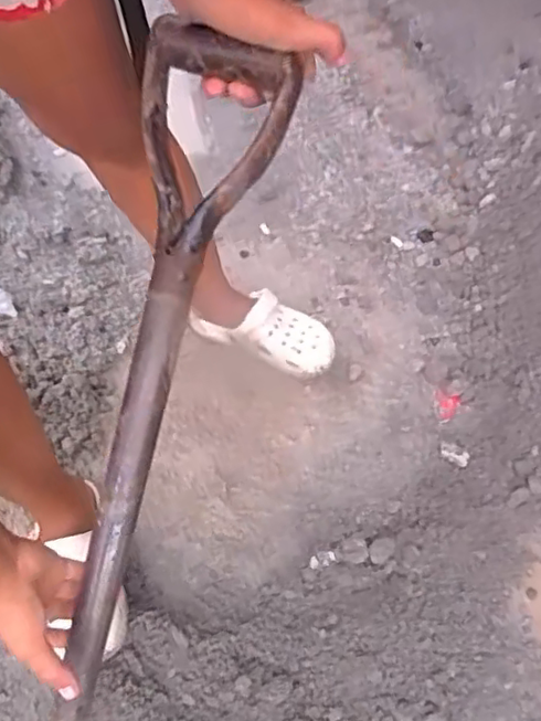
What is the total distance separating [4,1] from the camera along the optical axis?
1.819 ft

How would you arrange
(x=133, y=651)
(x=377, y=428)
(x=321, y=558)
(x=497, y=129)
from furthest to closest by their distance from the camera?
(x=497, y=129) → (x=377, y=428) → (x=321, y=558) → (x=133, y=651)

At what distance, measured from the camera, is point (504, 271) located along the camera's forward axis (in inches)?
44.36

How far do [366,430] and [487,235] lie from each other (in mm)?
438

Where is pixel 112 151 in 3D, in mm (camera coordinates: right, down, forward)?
(-176, -230, 791)

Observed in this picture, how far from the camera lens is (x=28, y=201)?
1342 millimetres

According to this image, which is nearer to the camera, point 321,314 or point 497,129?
point 321,314

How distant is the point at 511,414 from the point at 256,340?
416mm

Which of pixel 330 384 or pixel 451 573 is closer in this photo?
pixel 451 573

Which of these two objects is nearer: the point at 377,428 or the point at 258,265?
the point at 377,428

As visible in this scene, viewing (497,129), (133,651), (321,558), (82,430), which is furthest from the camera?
(497,129)

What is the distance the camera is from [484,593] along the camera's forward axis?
84.3 cm

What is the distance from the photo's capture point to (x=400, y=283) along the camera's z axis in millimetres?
1164

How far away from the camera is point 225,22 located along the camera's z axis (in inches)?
18.02

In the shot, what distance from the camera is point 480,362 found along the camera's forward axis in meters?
1.05

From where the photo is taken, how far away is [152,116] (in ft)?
1.73

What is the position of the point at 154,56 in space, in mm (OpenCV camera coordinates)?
(-84, -219, 522)

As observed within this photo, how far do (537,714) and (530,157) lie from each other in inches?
39.14

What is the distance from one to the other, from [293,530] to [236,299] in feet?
1.30

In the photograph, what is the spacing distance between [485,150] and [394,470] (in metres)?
0.71

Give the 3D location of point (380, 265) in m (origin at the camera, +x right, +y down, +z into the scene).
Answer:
(0.197, -0.165, 1.185)

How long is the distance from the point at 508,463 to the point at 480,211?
50.7 centimetres

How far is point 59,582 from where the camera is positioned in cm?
57.2
